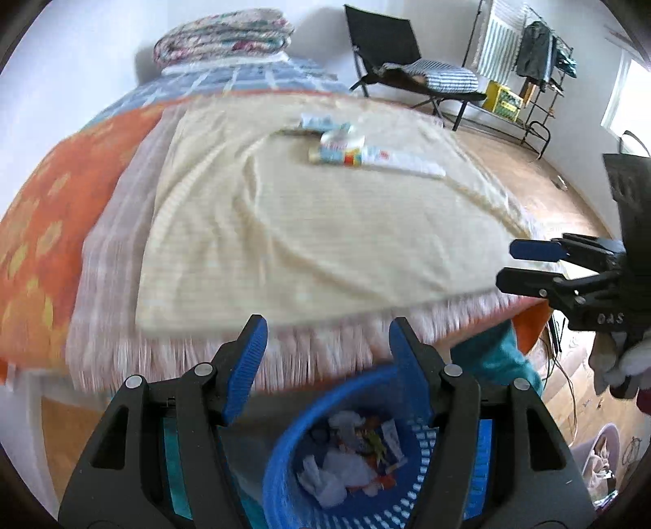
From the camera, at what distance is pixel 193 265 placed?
7.34 inches

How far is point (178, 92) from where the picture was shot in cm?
61.5

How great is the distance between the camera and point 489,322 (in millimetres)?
216

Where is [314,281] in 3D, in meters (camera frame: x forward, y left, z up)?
(0.195, 0.009, -0.019)

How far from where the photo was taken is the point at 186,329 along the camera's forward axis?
15.4 centimetres

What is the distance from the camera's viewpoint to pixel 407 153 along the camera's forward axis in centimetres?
36.9

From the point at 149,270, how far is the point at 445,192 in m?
0.36

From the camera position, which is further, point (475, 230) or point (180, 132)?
point (180, 132)

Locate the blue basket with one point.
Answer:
(285, 468)

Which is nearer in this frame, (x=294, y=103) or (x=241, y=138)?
(x=241, y=138)

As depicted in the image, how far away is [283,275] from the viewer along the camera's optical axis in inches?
7.65

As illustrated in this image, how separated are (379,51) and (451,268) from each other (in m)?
1.64

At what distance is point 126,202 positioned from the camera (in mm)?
220

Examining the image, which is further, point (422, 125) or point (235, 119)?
point (422, 125)

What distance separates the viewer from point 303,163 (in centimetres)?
29.3

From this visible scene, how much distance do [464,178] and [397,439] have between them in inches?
18.19

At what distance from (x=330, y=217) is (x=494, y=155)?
1.87 metres

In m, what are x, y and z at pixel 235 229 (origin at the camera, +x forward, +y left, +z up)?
(0.212, 0.081, 0.024)
